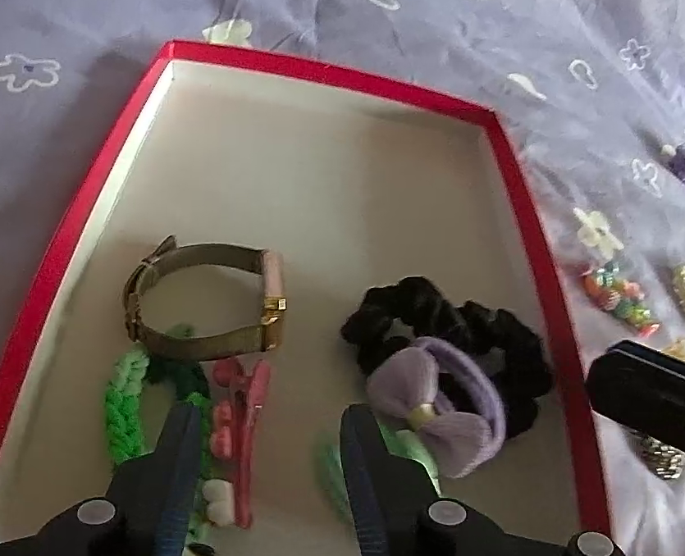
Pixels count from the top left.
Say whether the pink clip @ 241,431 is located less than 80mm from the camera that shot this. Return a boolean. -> False
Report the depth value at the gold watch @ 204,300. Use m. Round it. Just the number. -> 0.20
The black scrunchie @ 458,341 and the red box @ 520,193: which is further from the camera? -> red box
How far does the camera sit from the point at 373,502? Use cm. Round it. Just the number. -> 9
